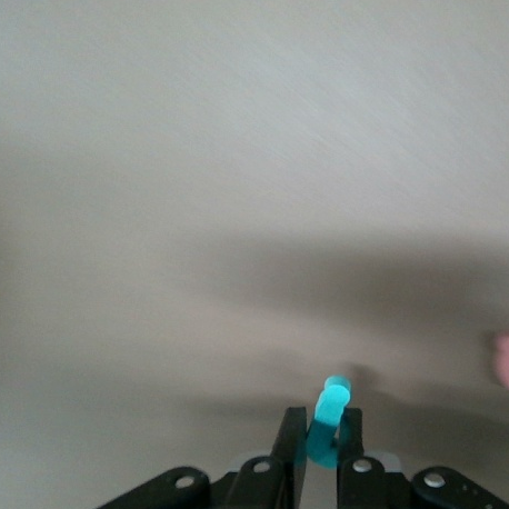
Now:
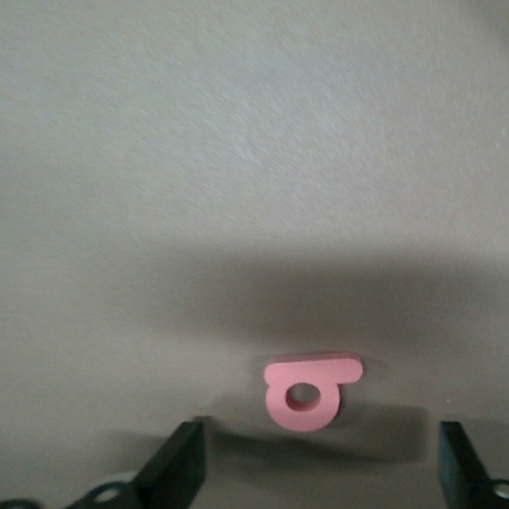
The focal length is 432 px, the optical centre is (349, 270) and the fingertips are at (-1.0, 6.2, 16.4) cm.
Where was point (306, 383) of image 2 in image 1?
out of view
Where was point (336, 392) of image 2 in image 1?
out of view
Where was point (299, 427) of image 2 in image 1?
out of view
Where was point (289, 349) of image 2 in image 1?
out of view
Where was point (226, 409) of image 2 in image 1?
[455, 374]
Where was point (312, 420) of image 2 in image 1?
out of view
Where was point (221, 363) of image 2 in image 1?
[451, 335]
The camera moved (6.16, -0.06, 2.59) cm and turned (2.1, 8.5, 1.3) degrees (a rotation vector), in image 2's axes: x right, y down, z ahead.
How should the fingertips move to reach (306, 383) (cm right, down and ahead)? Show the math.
In image 1: out of view, so can't triangulate
Depth: about 14.9 cm
Right of the camera = (x - centre x) * depth / focal length = (306 - 349) * 14.9 / 432 = -1.5 cm
Down from the camera = (y - centre y) * depth / focal length = (383 - 270) * 14.9 / 432 = 3.9 cm
Offset = (right, down, depth) - fingertips = (-1.5, 3.9, 14.9) - (-1.0, 6.2, 16.4) = (-0.5, -2.3, -1.5) cm
Would closing now pinch that exact spot? no
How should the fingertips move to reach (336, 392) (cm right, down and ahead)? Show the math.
In image 1: out of view, so can't triangulate
Depth: about 14.4 cm
Right of the camera = (x - centre x) * depth / focal length = (336 - 349) * 14.4 / 432 = -0.4 cm
Down from the camera = (y - centre y) * depth / focal length = (392 - 270) * 14.4 / 432 = 4.1 cm
Offset = (right, down, depth) - fingertips = (-0.4, 4.1, 14.4) - (-1.0, 6.2, 16.4) = (0.6, -2.1, -2.0) cm
Would closing now pinch that exact spot? no
